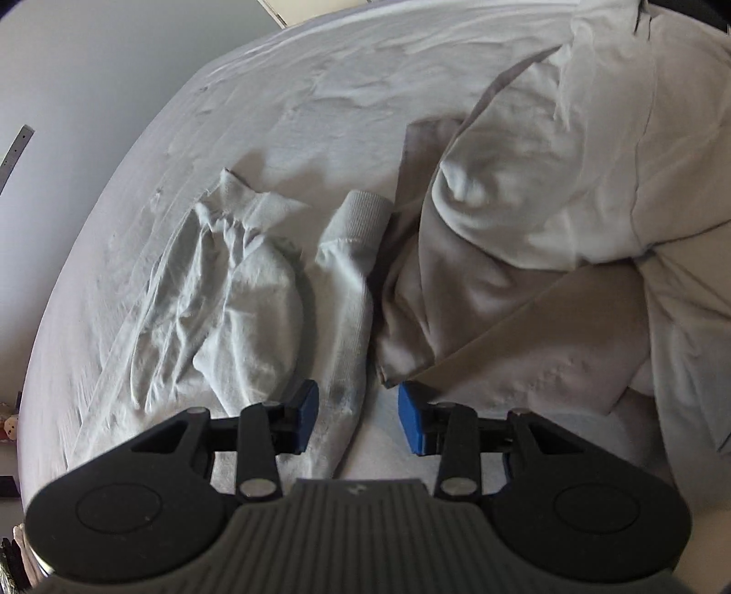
How far back from the lens is point (x=327, y=432), in centimetres? Tell me briefly. 17.8cm or so.
If I drew a straight line from point (x=421, y=467) to the ribbed cuff at (x=361, y=220), how long would it be, in centimetres? Tell me briefly. Just about 14.5cm.
Check whether the distance from the camera to point (x=260, y=135) is below 20cm. Write 1 for yes and 0 for no. 0
Give an estimate of the distance between point (x=561, y=320) and point (x=354, y=98). Give it in centimetres. Tell me briefly. Straight line: 29.9cm.
Say the depth of the ribbed cuff at (x=361, y=220). Give it in centimetres. Answer in a sentence. I'd estimate 20.6cm.
Would you say point (x=426, y=53) sits under 69cm away from the camera? Write 1 for yes and 0 for no. 1
